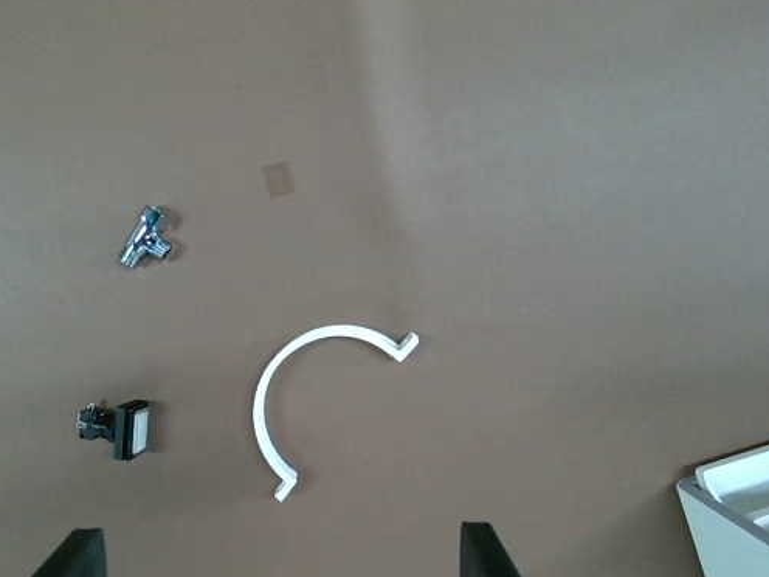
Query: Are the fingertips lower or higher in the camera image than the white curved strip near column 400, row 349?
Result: Lower
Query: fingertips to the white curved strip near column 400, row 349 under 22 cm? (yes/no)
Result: No
